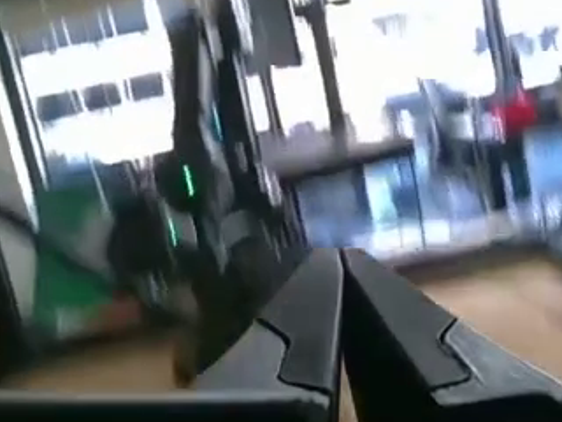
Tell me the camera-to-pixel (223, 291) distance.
About 0.53 meters
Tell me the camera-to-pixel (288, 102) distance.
About 1.80 meters
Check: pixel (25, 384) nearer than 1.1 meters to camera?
Yep
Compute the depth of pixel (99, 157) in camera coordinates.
About 3.43 meters
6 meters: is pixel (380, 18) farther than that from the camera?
Nope
